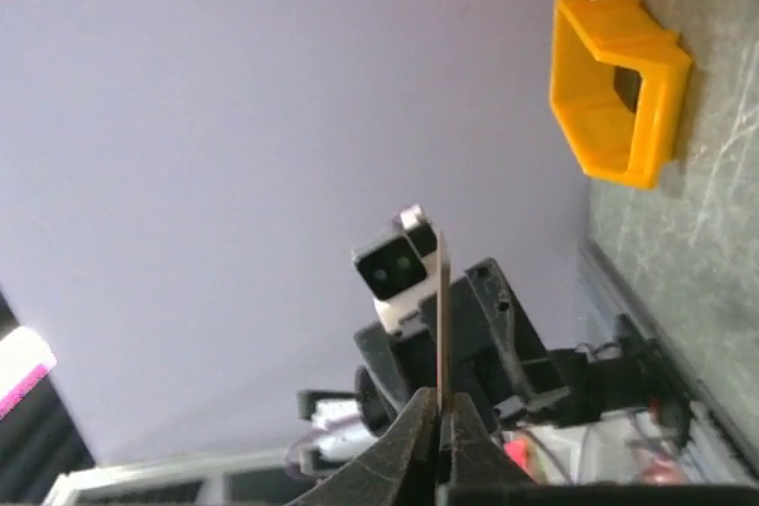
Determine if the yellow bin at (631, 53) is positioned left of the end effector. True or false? false
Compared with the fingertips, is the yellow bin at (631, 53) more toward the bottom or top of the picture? top
